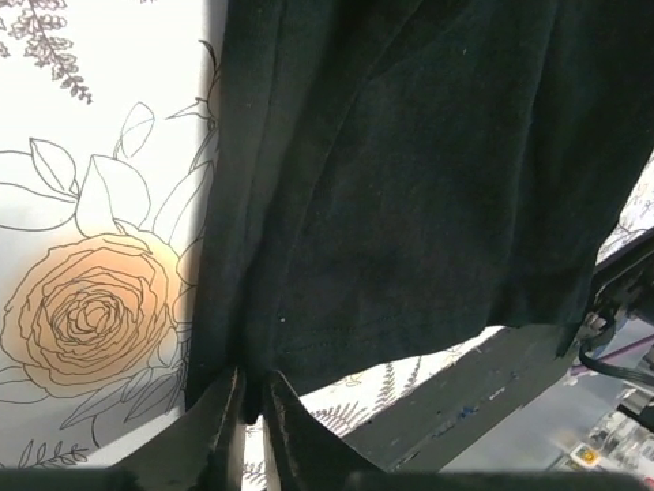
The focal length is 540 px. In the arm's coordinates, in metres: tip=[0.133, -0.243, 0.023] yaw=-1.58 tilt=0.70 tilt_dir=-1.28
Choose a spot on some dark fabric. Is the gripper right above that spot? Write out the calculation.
Dark fabric: at (436, 147)
Where the gripper would land: (250, 378)
Offset right in the image ≈ 0.071 m
Offset up in the image ≈ 0.049 m
Image right, in the arm's axes = (cos(yaw), sin(yaw)) = (cos(-1.58), sin(-1.58)) = (-0.009, -1.000)
Image up, in the arm's axes = (-sin(yaw), cos(yaw)) = (1.000, -0.009)
Move = offset right × image right + offset up × image up = 0.071 × (-0.009, -1.000) + 0.049 × (1.000, -0.009) = (0.048, -0.071) m
Goal = tip + move = (0.133, -0.243) + (0.048, -0.071) = (0.181, -0.314) m
Length of the move = √(0.048² + (-0.071)²) = 0.086 m
Lined up (within 0.02 m)? 0.086 ≥ 0.02, so no
